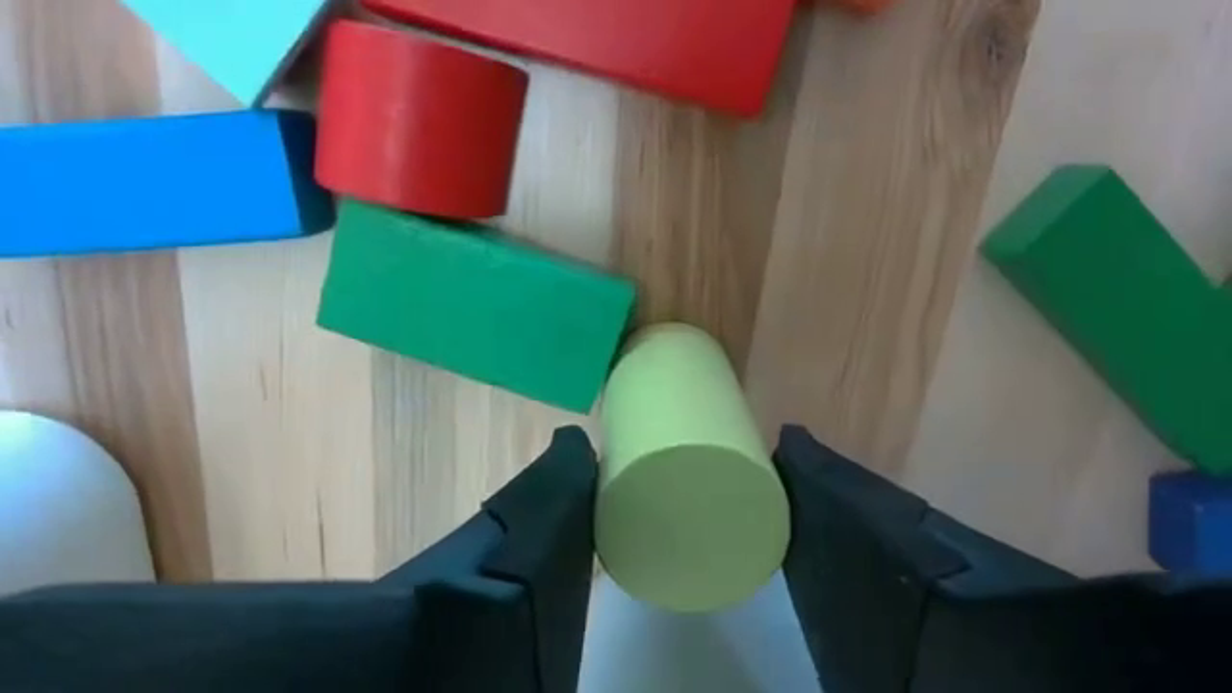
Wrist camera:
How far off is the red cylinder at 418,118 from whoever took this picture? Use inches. 4.4
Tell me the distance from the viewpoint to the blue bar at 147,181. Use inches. 4.7
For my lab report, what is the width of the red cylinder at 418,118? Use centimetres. 3.6
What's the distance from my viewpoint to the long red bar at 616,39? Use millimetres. 109
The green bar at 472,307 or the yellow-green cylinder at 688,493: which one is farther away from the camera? green bar
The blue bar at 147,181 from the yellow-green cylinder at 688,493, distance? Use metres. 0.118
